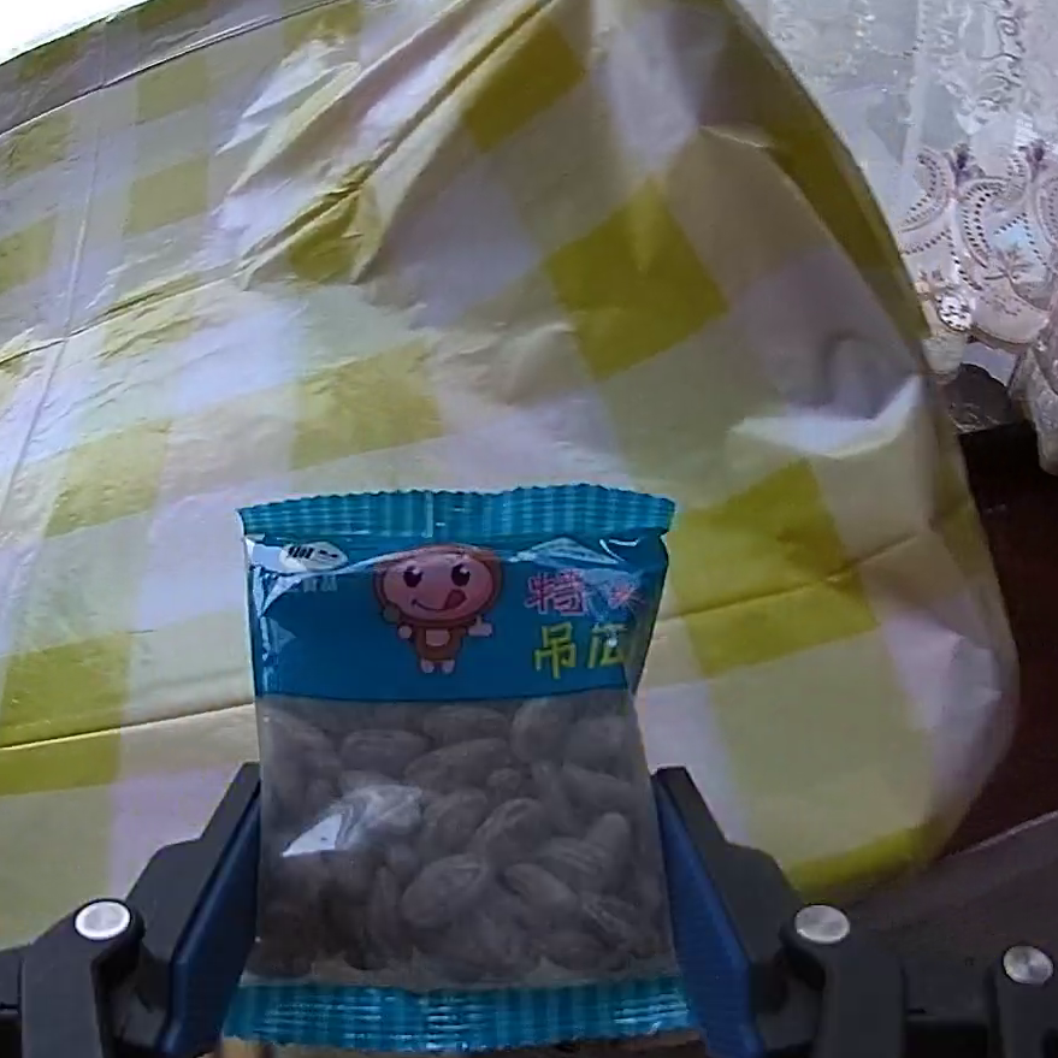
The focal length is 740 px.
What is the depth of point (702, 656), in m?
0.19
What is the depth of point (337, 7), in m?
0.38
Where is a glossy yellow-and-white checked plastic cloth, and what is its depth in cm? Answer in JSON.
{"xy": [485, 205], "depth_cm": 26.5}
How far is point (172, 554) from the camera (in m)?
0.25
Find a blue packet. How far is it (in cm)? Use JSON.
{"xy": [457, 808], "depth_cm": 9.9}
